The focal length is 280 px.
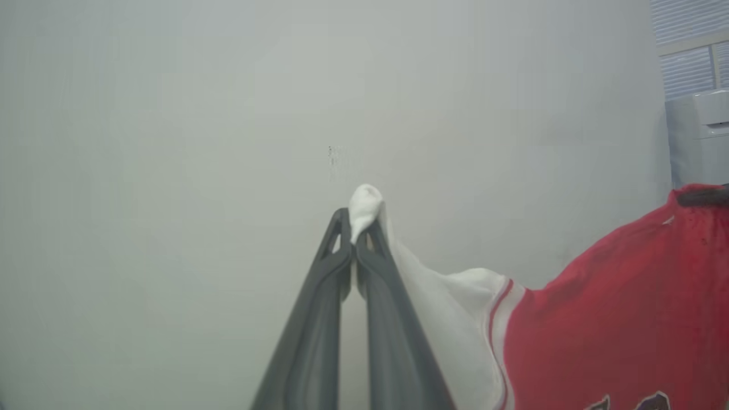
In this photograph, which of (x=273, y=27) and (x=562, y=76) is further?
(x=562, y=76)

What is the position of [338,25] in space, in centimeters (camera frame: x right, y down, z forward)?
(-4.6, -30.0, 49.6)

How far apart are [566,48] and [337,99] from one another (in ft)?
1.553

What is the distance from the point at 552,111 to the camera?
556 millimetres

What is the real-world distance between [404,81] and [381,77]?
42mm

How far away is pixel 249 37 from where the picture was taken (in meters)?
0.478

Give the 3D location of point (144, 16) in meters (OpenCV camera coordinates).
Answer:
(-0.378, -0.306, 0.463)

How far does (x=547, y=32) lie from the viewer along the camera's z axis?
1.788ft

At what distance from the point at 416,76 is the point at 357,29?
134 mm

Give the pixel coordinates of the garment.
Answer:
(614, 319)

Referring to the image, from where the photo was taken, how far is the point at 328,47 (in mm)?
493

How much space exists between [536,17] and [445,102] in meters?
0.259

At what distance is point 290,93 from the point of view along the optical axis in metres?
0.484

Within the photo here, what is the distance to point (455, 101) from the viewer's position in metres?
0.527

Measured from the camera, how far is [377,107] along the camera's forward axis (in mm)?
507

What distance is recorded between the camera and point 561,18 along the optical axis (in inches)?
21.49
